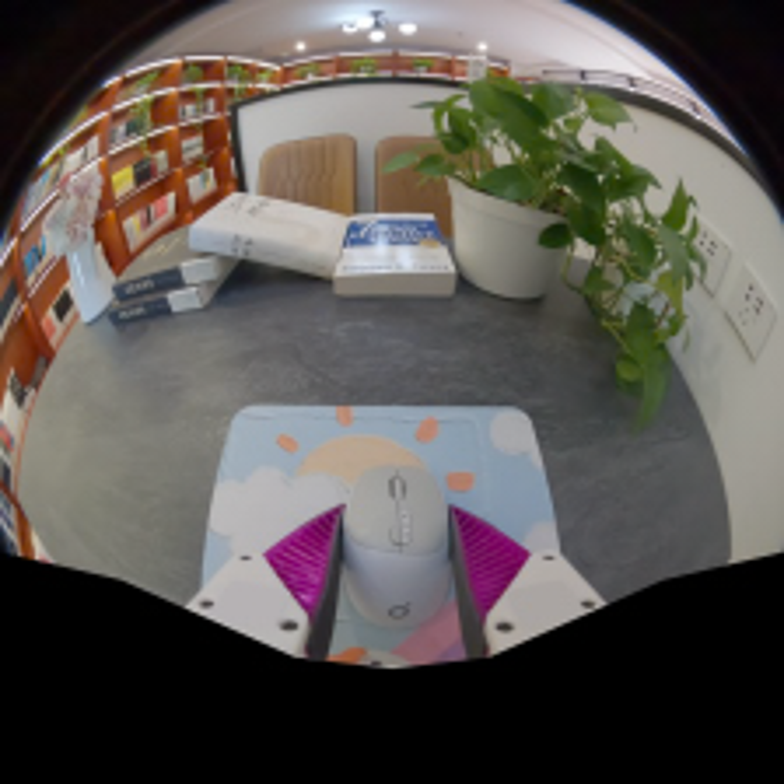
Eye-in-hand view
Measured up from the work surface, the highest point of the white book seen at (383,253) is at 3.4 centimeters.
